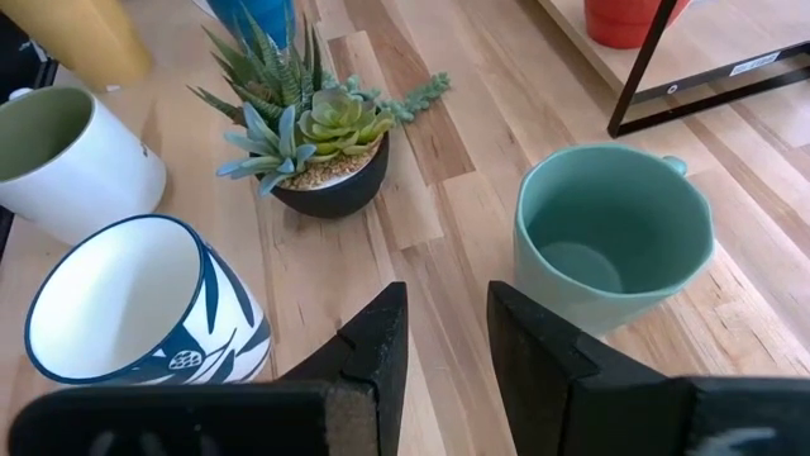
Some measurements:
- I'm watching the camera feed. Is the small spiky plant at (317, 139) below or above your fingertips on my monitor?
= Above.
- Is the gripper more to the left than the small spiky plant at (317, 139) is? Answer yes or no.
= No.
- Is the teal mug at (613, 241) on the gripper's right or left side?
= right
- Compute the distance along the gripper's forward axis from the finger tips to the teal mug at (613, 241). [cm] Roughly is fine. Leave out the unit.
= 15
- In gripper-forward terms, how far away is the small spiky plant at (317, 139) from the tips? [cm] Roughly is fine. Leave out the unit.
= 18
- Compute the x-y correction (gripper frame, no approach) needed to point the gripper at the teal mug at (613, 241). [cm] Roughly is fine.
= right 12, then down 4
